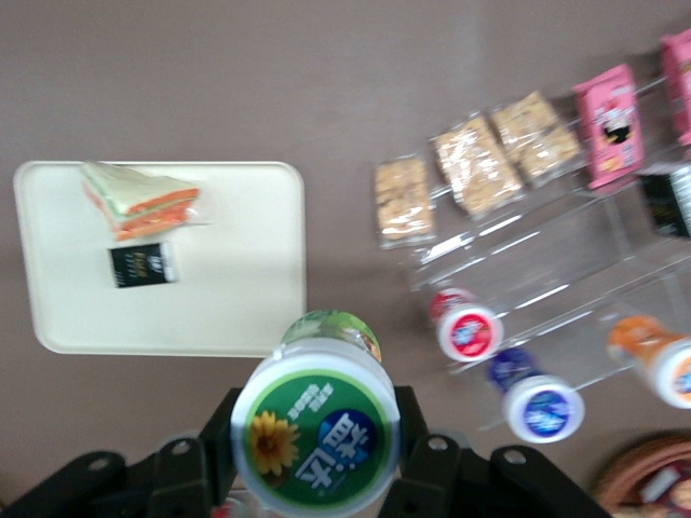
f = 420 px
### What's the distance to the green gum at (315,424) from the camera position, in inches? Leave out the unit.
4.9

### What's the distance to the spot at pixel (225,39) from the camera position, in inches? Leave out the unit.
20.1

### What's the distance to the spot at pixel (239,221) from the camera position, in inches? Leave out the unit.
21.7

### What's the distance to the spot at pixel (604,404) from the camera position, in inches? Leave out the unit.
23.0

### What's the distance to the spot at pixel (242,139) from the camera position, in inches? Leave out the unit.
20.9

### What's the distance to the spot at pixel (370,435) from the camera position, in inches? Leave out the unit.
4.9

